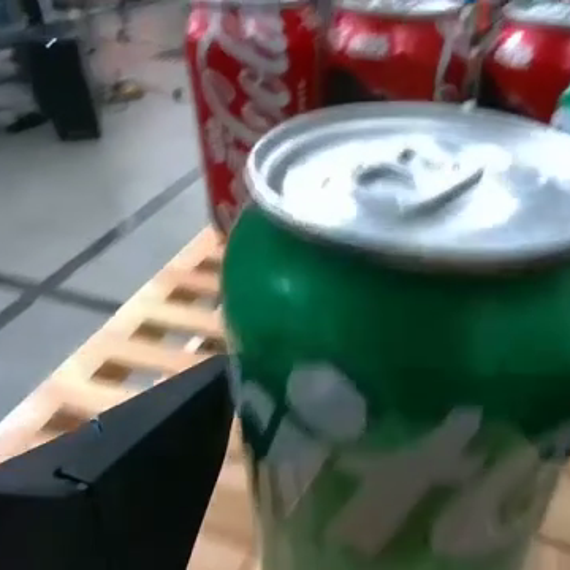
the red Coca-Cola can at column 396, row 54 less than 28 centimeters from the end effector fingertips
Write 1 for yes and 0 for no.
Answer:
1
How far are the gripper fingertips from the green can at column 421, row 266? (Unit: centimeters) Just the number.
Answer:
4.8
